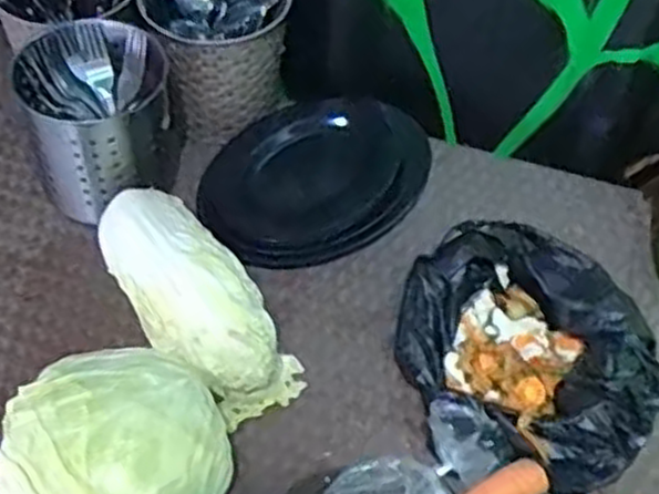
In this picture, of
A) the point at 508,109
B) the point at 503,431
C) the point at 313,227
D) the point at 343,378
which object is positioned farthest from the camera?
the point at 508,109

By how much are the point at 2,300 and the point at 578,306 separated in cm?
47.5

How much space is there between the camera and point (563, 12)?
0.762 m

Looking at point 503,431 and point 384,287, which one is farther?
point 384,287

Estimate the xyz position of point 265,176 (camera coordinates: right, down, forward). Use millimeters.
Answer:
(-60, -65, 797)

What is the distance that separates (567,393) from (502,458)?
77 mm

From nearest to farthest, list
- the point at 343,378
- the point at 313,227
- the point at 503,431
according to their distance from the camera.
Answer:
the point at 503,431, the point at 343,378, the point at 313,227

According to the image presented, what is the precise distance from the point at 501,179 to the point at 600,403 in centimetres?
29.1

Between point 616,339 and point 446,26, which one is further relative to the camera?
point 446,26

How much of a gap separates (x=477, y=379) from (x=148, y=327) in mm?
260

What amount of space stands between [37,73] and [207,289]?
257 mm

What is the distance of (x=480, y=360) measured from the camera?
0.689 metres

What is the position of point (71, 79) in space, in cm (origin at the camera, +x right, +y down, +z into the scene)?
(-22.5, -14.6, 74.3)

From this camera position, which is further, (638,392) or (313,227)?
(313,227)

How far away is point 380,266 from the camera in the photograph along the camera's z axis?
0.763 metres

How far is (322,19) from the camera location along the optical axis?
0.811 m

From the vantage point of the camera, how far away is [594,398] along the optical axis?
2.053 ft

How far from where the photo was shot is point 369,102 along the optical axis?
0.865 meters

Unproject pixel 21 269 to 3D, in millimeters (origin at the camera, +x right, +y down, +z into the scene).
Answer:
(-269, 20, 746)

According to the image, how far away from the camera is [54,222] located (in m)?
0.777

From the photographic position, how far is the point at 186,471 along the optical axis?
54.8 centimetres

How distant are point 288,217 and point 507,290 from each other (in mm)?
204

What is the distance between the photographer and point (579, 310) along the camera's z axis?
2.208 feet
